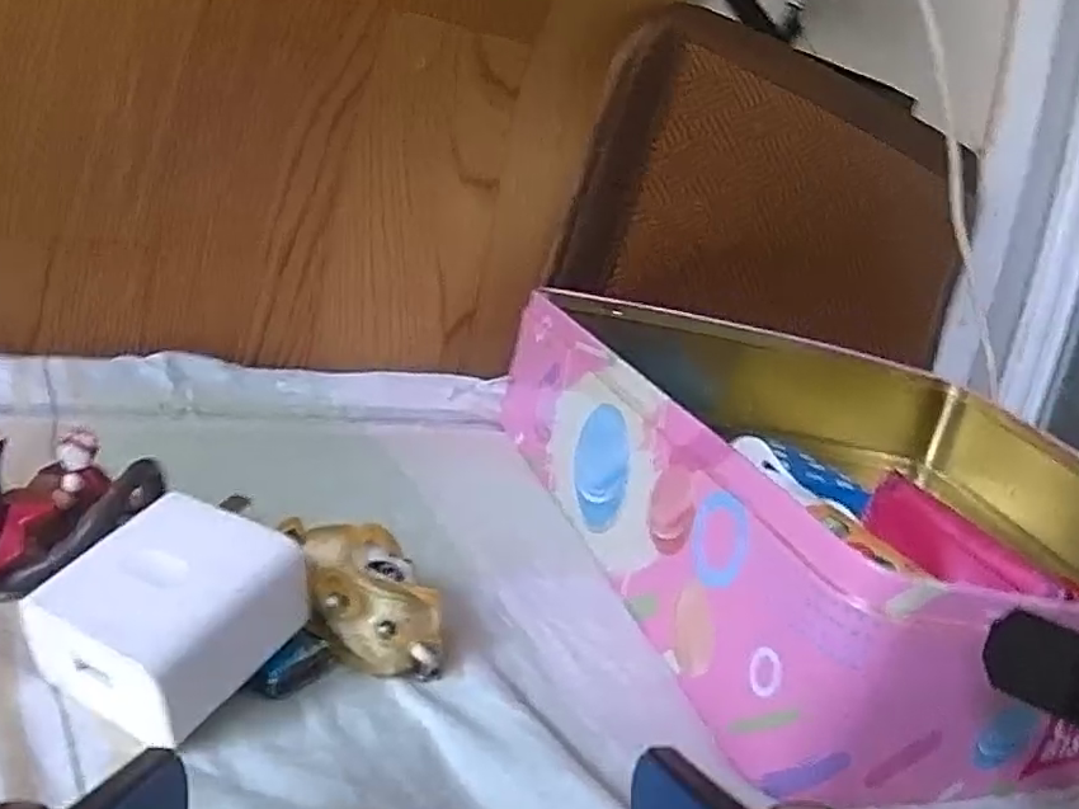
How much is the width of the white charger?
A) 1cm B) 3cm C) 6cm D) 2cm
C
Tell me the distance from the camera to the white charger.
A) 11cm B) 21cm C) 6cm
B
